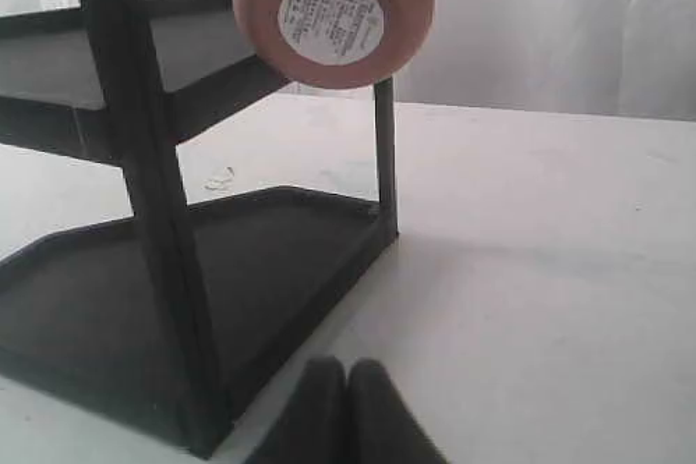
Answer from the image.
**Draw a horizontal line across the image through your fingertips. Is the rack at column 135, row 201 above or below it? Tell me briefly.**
The rack at column 135, row 201 appears above the fingertips in the image.

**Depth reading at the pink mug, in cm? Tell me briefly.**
That's 28.1 cm.

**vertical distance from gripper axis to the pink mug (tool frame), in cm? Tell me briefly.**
Nudge it 6.1 cm up.

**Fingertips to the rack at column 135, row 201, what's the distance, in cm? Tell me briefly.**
About 18.6 cm from the rack.

